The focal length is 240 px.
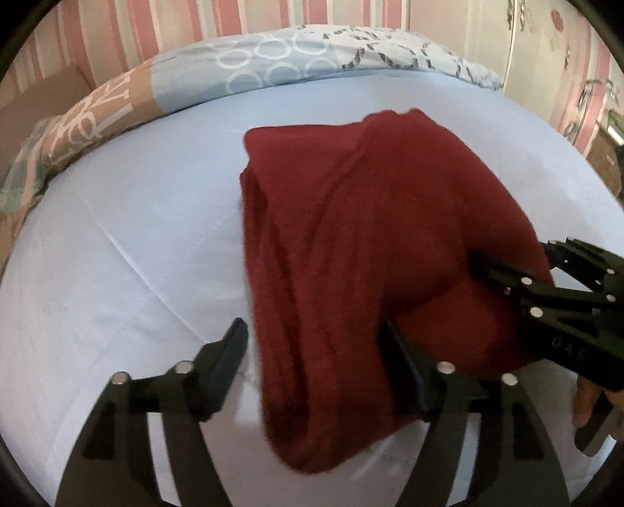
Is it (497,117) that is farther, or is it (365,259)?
(497,117)

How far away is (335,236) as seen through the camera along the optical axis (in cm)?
10.9

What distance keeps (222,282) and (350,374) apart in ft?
0.405

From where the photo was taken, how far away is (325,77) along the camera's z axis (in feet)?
1.664

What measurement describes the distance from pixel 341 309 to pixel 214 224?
0.163 m

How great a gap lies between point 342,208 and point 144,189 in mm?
294

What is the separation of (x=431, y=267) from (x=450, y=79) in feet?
2.709

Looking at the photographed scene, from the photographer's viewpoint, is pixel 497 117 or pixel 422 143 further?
pixel 497 117

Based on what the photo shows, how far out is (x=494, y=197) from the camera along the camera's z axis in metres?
0.122

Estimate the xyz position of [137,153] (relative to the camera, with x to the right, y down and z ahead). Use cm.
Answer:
(-34.9, -20.4, 35.1)

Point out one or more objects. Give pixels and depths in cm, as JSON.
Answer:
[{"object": "patterned duvet", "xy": [296, 58], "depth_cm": 45.8}, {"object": "dark red knitted garment", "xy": [351, 241], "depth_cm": 10.7}, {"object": "bed", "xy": [128, 241], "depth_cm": 20.5}]

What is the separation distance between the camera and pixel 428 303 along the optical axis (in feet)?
0.380

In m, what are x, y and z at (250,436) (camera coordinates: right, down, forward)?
(-0.036, 0.104, 0.107)

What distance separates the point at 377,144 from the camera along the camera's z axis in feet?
0.495

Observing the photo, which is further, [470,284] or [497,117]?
[497,117]

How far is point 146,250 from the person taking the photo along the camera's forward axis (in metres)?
0.196

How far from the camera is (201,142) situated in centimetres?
32.5

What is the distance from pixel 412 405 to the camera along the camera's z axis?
6.7 cm
